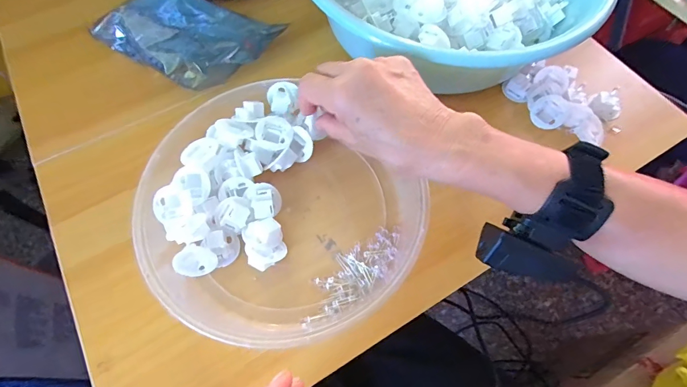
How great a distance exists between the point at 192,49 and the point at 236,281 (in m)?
0.256

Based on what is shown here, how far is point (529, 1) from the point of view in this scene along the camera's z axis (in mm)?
355

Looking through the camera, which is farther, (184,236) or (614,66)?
(614,66)

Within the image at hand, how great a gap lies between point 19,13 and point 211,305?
446mm

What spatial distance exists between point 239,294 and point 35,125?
281 millimetres

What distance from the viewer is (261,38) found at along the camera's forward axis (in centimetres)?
40.0

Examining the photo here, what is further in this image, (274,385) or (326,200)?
(326,200)

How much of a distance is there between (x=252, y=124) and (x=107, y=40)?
0.215 m

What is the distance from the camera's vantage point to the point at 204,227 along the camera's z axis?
30.1cm

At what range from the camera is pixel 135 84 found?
0.432m

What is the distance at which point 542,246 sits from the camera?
266mm

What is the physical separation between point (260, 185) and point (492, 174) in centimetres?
18.5

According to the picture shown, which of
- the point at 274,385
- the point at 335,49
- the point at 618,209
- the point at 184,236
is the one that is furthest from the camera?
the point at 335,49

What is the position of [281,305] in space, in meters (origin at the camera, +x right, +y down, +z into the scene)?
(-0.049, 0.089, 0.294)

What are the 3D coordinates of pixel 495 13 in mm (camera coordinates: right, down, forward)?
(144, -169, 348)

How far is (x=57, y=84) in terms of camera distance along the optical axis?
410 mm

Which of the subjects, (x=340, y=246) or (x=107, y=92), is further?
(x=107, y=92)

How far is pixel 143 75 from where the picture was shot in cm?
44.0

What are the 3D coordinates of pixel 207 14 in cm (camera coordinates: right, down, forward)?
(-15.8, -20.8, 42.9)

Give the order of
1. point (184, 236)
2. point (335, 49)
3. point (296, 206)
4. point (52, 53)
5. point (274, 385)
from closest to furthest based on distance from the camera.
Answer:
point (274, 385), point (184, 236), point (296, 206), point (335, 49), point (52, 53)

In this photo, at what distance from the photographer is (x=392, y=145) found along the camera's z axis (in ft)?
0.834

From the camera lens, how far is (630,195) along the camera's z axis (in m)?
0.226

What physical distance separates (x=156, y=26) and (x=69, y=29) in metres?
0.149
